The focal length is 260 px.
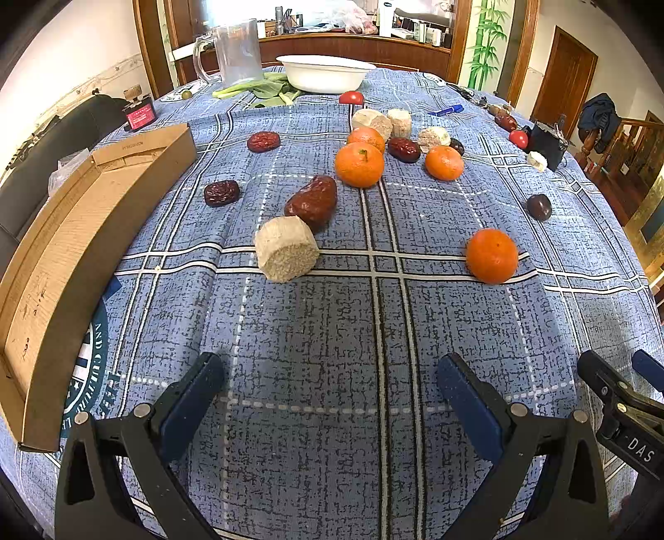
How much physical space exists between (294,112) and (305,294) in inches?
9.19

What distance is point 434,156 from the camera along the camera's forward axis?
178 mm

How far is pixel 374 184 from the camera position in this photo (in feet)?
0.603

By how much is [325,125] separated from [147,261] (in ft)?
0.723

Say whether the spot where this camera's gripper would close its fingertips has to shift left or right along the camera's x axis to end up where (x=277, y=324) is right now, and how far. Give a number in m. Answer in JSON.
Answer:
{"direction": "left", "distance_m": 0.026}

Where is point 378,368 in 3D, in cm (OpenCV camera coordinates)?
(2.2, 4.1, 11.1)

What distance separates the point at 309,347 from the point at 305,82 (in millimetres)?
355

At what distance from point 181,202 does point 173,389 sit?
0.519ft

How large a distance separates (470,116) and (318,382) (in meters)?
0.413

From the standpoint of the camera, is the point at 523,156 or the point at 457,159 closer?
the point at 457,159

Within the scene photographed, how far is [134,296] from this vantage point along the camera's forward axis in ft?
0.421

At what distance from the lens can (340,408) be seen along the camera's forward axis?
0.101m

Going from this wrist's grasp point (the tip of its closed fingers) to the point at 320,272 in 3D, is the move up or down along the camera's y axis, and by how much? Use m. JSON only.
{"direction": "up", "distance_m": 0.039}

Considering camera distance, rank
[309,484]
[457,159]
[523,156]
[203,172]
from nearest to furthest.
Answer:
[309,484]
[457,159]
[203,172]
[523,156]

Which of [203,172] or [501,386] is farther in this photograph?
[203,172]

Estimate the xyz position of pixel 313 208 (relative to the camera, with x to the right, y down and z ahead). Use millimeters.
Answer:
(-10, -40, 140)

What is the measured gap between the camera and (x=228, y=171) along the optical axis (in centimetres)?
19.2

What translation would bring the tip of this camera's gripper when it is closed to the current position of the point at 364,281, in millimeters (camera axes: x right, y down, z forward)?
(18, -34, 5)

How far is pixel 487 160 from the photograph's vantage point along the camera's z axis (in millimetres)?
221

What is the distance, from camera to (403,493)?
0.252ft

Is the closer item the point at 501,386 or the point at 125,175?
the point at 501,386

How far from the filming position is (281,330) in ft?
0.396

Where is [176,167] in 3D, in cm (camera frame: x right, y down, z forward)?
(-14.1, -10.2, 18.6)

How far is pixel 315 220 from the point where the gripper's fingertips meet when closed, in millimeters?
70

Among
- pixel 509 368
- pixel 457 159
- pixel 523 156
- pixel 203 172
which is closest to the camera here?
pixel 509 368

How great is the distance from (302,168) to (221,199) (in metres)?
0.069

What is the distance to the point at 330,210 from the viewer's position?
0.482ft
